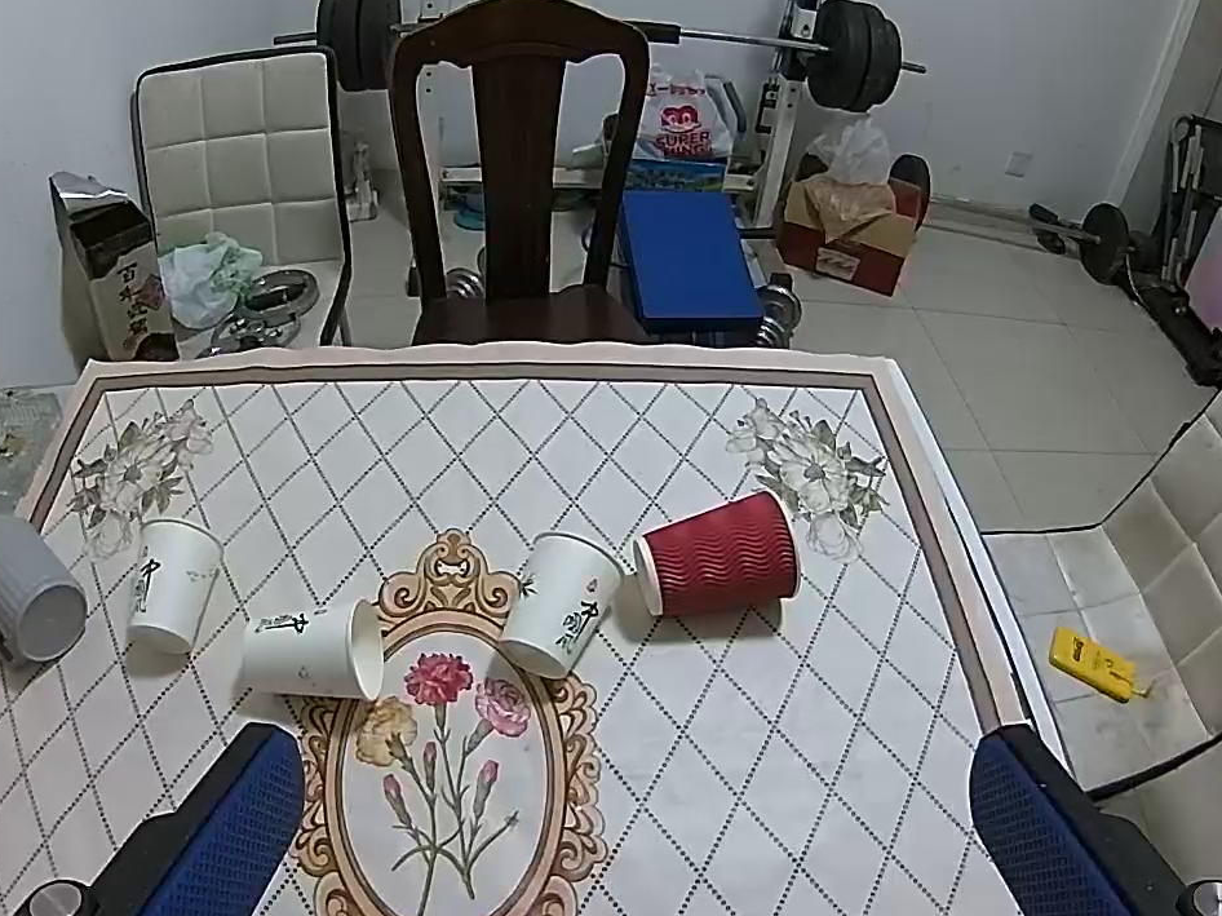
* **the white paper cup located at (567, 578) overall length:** 102 mm
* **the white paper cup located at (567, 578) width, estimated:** 61 mm
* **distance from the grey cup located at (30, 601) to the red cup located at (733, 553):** 548 mm
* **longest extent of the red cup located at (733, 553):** 118 mm
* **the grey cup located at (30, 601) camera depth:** 478 mm
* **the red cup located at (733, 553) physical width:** 77 mm
